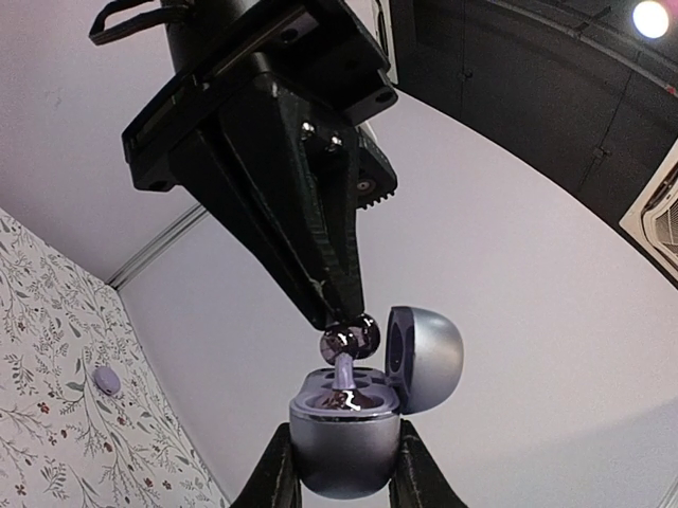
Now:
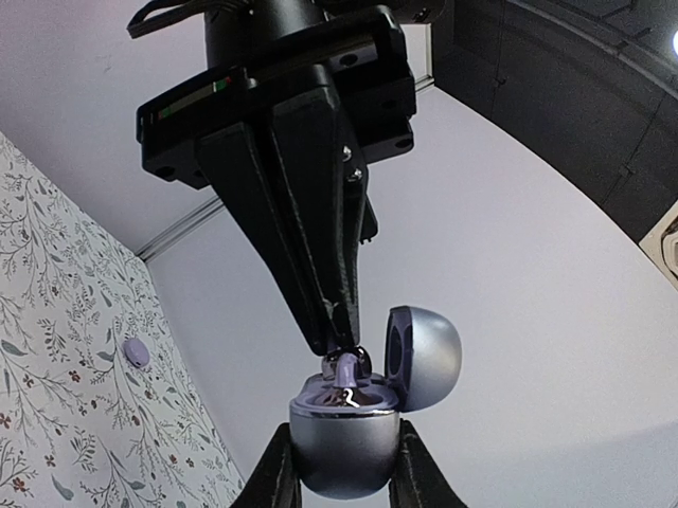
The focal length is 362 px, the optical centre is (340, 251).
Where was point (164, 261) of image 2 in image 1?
[136, 287]
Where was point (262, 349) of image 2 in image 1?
[233, 367]
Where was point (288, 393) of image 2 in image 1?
[262, 408]
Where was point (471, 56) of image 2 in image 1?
[436, 53]
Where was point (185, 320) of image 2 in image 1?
[159, 344]
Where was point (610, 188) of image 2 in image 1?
[586, 171]
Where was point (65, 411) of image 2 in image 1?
[34, 442]
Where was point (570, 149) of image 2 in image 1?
[542, 136]
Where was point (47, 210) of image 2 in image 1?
[11, 247]
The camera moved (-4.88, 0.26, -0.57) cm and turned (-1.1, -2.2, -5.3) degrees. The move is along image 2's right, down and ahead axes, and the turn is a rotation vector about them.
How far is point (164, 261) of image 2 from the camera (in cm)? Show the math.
Same point in image 1: (136, 287)
Lens distortion: too large to triangulate
Depth: about 81.8 cm
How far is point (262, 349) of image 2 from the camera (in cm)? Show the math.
Same point in image 1: (233, 367)
Lens distortion: too large to triangulate
Depth: about 67.5 cm
